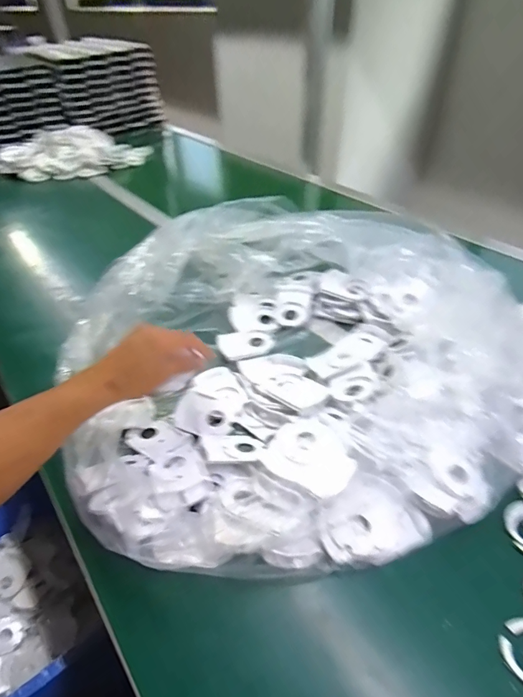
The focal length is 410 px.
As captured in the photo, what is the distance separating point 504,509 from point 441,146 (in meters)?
1.876

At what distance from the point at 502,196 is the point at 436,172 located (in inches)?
11.53

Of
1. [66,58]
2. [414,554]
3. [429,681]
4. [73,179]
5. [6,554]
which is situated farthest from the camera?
[66,58]

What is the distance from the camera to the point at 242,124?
1857 millimetres

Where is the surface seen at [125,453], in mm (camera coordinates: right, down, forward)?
(-170, 133, 489)

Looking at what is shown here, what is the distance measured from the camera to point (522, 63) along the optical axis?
64.76 inches

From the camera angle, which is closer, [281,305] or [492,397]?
[492,397]

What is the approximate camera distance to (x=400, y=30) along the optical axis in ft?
5.341

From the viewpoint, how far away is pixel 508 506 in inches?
16.80

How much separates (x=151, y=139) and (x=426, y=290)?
5.271ft

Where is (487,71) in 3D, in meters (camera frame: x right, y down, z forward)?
(0.809, -0.972, 1.706)

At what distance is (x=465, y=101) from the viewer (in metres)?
1.797

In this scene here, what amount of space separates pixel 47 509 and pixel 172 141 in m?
1.632

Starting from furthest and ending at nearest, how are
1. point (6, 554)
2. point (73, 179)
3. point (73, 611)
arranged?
point (73, 179), point (6, 554), point (73, 611)

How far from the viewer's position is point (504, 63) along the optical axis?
1670 millimetres

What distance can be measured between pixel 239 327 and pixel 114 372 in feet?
0.907

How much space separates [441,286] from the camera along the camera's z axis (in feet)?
2.117

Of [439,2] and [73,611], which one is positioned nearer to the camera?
[73,611]

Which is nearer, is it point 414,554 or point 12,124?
point 414,554

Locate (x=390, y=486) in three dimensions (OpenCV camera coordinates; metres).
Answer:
(0.128, 0.140, 0.405)

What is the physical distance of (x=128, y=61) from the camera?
167.9 cm

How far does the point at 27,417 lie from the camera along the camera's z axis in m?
0.378

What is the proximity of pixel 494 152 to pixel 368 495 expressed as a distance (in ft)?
6.228
